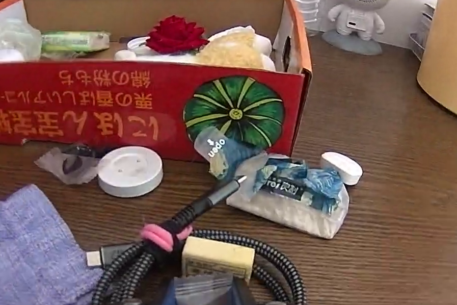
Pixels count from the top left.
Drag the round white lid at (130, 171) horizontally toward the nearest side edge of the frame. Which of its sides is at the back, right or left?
right
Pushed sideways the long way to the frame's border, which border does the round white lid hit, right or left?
right
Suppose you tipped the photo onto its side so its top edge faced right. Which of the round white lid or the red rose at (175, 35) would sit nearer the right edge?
the red rose
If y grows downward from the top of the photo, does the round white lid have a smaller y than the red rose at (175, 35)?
no
